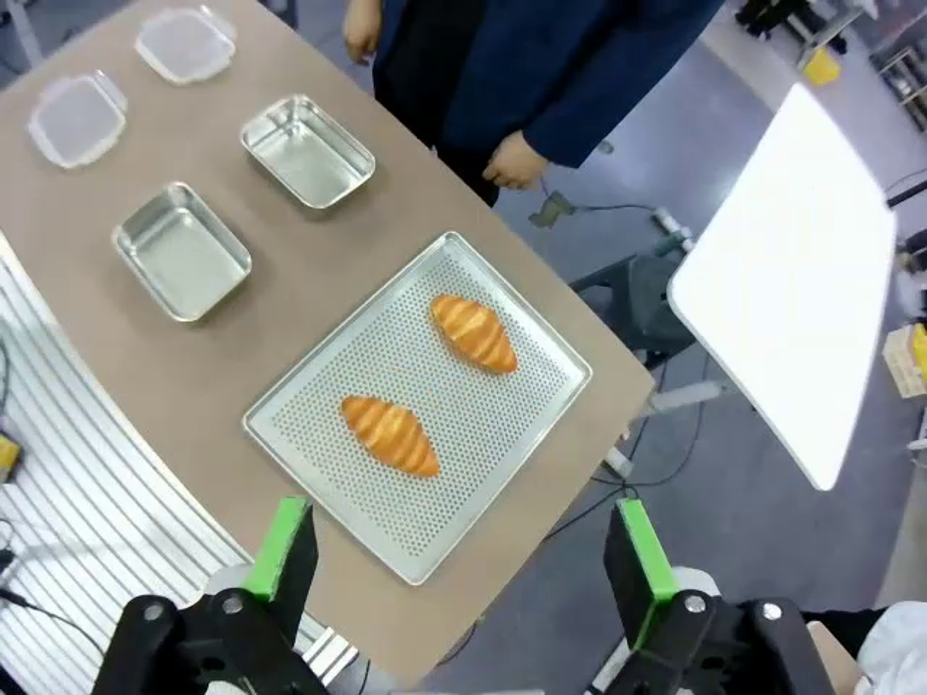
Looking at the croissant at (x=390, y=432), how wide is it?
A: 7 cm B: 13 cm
A
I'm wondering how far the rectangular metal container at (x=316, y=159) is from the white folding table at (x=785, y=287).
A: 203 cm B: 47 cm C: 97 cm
C
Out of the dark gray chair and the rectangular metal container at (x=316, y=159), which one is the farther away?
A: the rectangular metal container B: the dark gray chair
B
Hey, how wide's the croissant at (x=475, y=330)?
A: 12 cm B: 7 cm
B
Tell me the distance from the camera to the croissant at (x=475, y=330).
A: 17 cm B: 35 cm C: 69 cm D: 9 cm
C
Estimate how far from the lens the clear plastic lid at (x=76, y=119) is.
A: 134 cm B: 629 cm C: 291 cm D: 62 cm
D
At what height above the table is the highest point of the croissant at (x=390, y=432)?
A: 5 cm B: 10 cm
A
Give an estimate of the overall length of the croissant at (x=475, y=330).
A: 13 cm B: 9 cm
A
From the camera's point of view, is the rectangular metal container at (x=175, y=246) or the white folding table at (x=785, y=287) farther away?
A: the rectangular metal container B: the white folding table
B
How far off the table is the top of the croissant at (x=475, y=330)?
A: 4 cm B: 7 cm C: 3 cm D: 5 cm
D
